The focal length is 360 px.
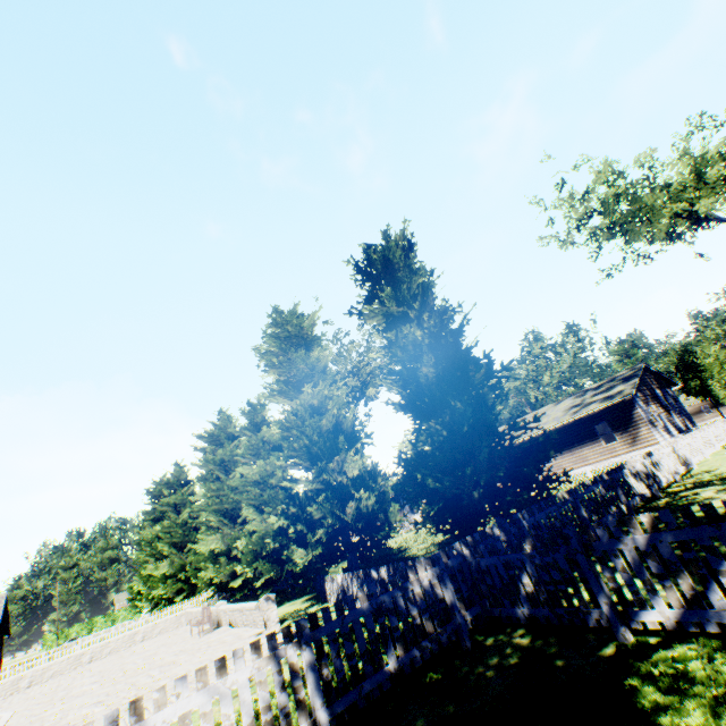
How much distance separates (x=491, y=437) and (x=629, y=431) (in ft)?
66.4

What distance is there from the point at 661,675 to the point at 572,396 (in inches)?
1249

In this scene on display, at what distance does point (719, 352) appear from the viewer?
39.3 meters

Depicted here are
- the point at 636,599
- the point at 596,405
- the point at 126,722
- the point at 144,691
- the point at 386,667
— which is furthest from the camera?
the point at 596,405

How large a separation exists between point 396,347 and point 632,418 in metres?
21.4

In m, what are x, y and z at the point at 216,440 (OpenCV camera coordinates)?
(-9.82, 5.19, 24.27)

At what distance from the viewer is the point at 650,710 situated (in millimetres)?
3314

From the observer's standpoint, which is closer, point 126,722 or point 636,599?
point 636,599

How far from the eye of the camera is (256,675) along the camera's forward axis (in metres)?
4.29

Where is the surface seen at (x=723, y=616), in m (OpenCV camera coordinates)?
(3.80, 2.67, 3.83)

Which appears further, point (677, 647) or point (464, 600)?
point (464, 600)

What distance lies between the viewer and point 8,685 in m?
18.3

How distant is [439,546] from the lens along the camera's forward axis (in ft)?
62.1

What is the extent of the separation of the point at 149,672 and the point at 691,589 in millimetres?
15996

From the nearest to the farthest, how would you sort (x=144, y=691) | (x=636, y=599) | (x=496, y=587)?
(x=636, y=599) < (x=496, y=587) < (x=144, y=691)

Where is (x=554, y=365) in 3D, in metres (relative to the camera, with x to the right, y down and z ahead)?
(28.93, 0.43, 54.94)

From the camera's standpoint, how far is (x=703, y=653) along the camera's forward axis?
3.86 meters

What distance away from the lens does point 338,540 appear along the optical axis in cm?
1531

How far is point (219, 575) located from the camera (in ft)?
67.2

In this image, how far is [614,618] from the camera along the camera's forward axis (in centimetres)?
465

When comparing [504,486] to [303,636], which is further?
[504,486]

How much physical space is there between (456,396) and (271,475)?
40.3 ft

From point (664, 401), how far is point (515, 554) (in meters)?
30.4
